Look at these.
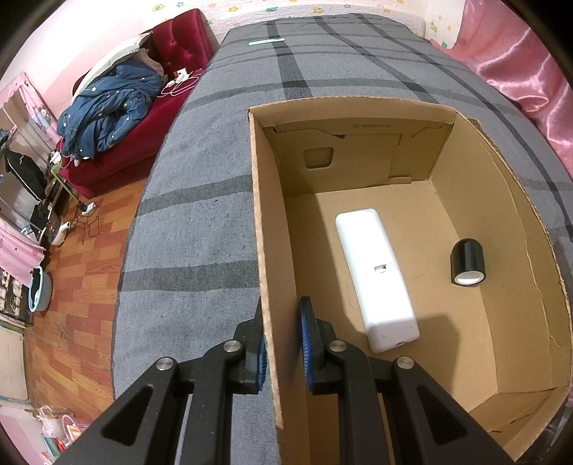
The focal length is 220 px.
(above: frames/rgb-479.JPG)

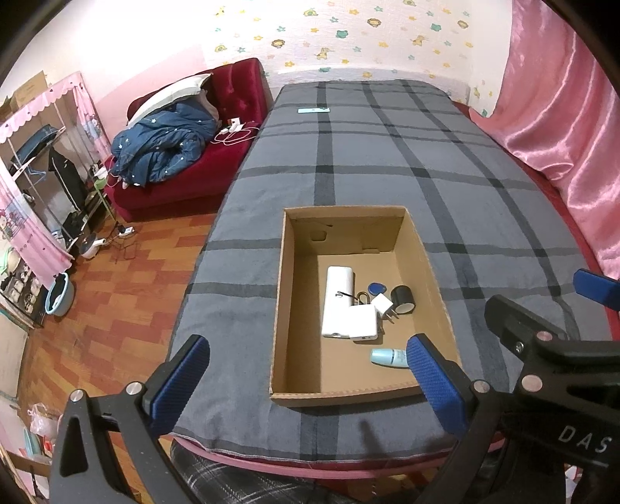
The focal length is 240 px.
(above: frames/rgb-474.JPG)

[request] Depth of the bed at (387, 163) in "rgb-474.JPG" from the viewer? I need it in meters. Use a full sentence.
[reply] The range from the camera to the bed at (387, 163) in "rgb-474.JPG" is 0.682 meters.
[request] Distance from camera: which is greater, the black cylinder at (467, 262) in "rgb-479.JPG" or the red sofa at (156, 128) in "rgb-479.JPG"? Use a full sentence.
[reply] Depth comparison of the black cylinder at (467, 262) in "rgb-479.JPG" and the red sofa at (156, 128) in "rgb-479.JPG": the farther is the red sofa.
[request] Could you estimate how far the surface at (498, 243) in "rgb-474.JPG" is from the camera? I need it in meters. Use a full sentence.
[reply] The camera is separated from the surface at (498, 243) in "rgb-474.JPG" by 0.451 meters.
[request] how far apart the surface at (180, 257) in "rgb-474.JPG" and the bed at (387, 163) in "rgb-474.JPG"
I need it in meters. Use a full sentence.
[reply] The 3D distance between the surface at (180, 257) in "rgb-474.JPG" and the bed at (387, 163) in "rgb-474.JPG" comes to 1.252 meters.
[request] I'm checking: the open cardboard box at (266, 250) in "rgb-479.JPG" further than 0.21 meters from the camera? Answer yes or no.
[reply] no
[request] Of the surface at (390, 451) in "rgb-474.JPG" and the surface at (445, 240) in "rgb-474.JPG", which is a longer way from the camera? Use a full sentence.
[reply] Between the surface at (390, 451) in "rgb-474.JPG" and the surface at (445, 240) in "rgb-474.JPG", the more distant from the lens is the surface at (445, 240) in "rgb-474.JPG".
